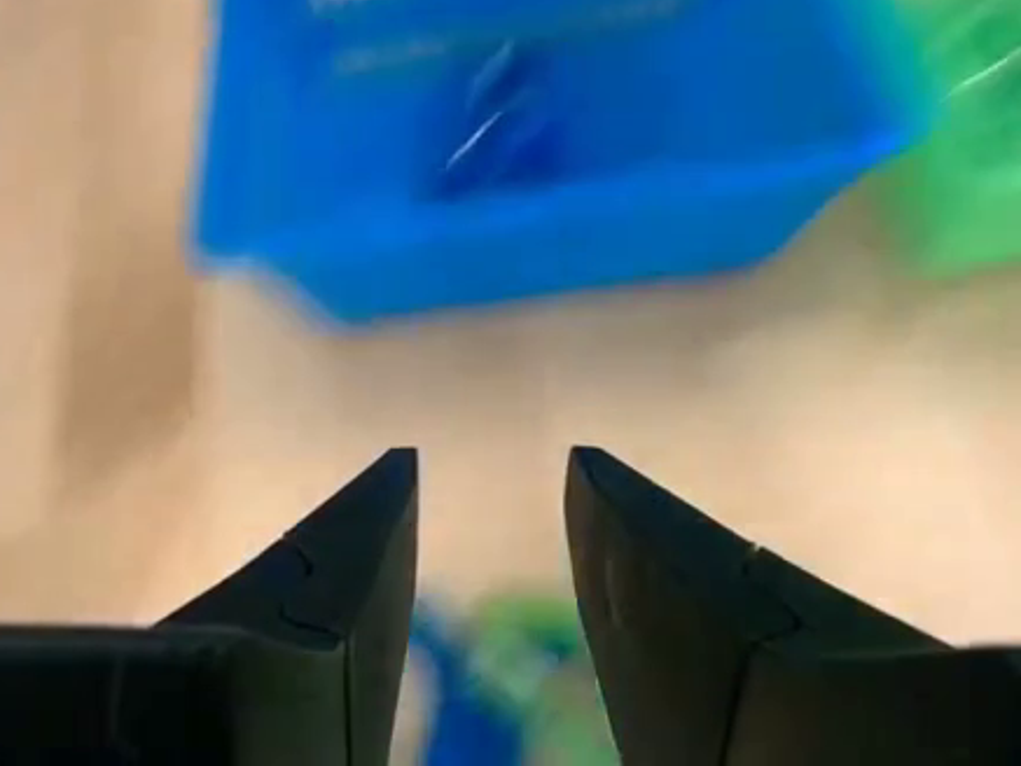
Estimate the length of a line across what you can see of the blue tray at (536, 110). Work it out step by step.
Physical size ≈ 15.4 cm
Opposite edges: (206, 123), (912, 123)
Size in the image = 912 - 206 = 706 px
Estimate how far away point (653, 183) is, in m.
0.15
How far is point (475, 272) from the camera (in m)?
0.19
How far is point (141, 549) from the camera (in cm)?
20.1
